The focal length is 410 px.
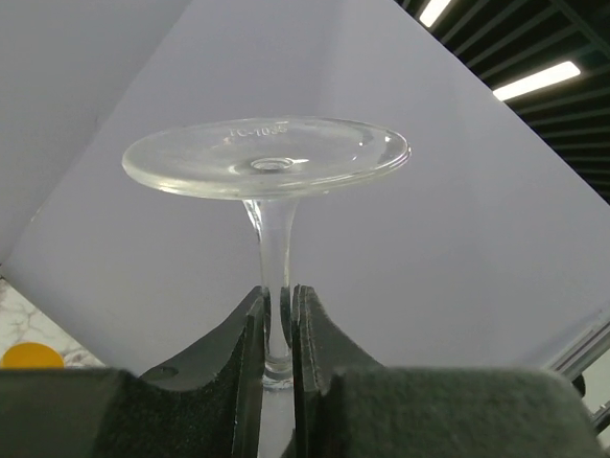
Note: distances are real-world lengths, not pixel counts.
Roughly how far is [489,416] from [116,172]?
0.92 metres

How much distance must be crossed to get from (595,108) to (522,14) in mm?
766

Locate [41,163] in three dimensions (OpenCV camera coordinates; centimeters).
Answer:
(-49.7, -12.3, 76.4)

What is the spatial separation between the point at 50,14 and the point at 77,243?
1.601 feet

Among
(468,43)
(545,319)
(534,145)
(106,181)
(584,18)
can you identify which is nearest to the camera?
(534,145)

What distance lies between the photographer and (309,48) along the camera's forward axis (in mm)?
753

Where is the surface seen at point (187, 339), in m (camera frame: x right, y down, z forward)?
(-0.260, 0.244, 0.895)

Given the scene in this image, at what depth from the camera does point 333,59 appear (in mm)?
750

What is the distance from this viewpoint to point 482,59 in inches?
121.92

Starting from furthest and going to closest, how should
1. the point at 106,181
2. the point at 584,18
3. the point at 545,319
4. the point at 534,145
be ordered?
1. the point at 584,18
2. the point at 106,181
3. the point at 545,319
4. the point at 534,145

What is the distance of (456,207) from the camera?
0.77 metres

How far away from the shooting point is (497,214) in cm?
76.7

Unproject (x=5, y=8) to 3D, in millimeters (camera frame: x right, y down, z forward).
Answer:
(-358, -263, 492)

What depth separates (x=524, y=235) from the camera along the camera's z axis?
30.29 inches

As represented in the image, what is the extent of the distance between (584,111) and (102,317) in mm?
3067

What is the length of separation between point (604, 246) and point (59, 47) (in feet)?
3.22

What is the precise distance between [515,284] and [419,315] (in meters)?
0.19

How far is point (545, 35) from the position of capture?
7.876ft

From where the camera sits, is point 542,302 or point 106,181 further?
point 106,181

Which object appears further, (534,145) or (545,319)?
(545,319)

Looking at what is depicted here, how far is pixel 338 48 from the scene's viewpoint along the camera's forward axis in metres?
0.75

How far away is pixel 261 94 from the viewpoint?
780 millimetres

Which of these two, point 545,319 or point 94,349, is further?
point 94,349
